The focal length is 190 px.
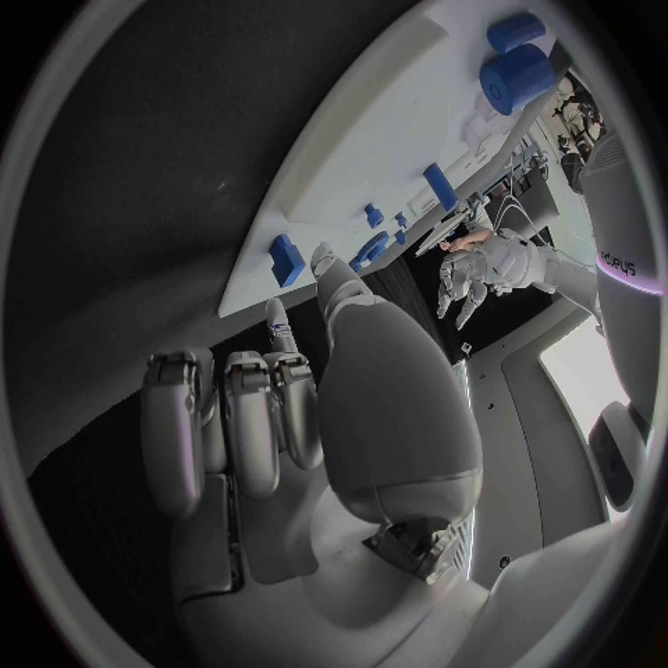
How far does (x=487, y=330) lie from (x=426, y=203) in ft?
9.834

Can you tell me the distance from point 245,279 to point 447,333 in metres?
2.956

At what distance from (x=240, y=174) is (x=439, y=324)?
9.617ft

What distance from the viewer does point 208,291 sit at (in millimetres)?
137

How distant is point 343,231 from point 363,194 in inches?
2.74

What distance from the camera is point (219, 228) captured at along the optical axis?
94 millimetres

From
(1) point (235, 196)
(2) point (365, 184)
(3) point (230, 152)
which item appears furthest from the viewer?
(2) point (365, 184)

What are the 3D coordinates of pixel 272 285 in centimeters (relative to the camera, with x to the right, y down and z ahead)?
(-6.4, -4.3, 20.3)

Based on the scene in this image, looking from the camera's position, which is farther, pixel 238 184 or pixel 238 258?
pixel 238 258

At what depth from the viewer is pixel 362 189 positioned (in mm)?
119

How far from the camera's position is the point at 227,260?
125 millimetres

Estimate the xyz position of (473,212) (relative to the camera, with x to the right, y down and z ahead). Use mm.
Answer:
(1174, -788, 1130)

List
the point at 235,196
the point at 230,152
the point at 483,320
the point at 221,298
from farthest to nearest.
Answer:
the point at 483,320 → the point at 221,298 → the point at 235,196 → the point at 230,152

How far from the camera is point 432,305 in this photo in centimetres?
246.9

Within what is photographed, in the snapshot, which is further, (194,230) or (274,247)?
(274,247)

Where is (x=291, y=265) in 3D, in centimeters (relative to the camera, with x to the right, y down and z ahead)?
(-2.6, -3.8, 12.5)

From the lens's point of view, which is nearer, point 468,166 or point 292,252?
point 292,252

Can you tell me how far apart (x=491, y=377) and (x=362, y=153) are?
2745 millimetres

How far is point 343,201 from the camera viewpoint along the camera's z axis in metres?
0.118

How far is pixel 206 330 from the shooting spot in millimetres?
190

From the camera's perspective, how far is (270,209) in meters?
0.103

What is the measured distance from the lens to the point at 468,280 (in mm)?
335

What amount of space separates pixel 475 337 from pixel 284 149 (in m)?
3.174
